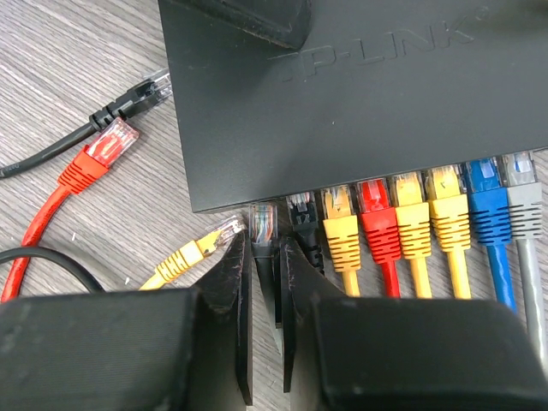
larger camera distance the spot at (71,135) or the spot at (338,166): the spot at (71,135)
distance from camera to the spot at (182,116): 13.3 cm
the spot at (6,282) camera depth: 16.0 cm
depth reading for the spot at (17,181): 16.6 cm
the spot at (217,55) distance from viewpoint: 13.3 cm
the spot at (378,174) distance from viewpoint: 12.6 cm
